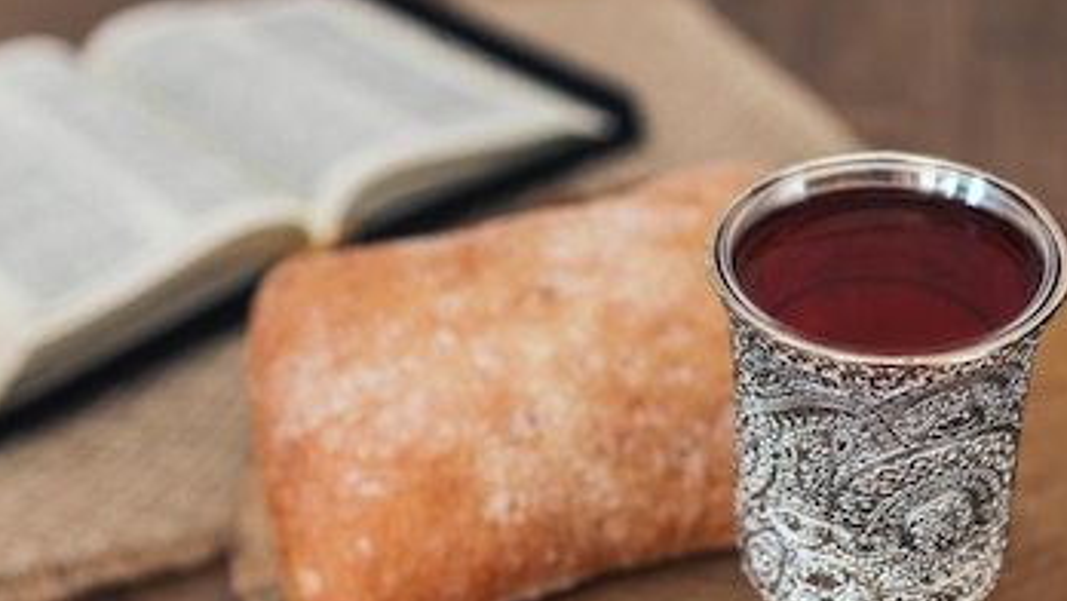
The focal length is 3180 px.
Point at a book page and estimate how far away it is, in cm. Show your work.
Location: (326, 90)
Endpoints: (87, 47), (596, 133)
Size in the image = √((596 − 87)² + (133 − 47)²) = 516 px
Physical size ≈ 14.7 cm
Distance = focal length × physical size ÷ size in the image = 3180 × 14.7 ÷ 516 = 90.6 cm
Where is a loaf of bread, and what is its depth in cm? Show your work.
Location: (495, 412)
Endpoints: (274, 535), (752, 173)
Size in the image = √((752 − 274)² + (535 − 173)²) = 600 px
Physical size ≈ 13.2 cm
Distance = focal length × physical size ÷ size in the image = 3180 × 13.2 ÷ 600 = 70.0 cm
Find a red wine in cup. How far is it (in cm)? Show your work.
Location: (887, 271)
Endpoints: (734, 262), (1040, 280)
Size in the image = √((1040 − 734)² + (280 − 262)²) = 307 px
Physical size ≈ 6.2 cm
Distance = focal length × physical size ÷ size in the image = 3180 × 6.2 ÷ 307 = 64.2 cm
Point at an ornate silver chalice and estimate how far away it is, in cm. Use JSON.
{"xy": [878, 449], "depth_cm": 60.2}
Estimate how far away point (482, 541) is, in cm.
68.6
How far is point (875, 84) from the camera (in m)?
0.955
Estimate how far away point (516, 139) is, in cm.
87.6
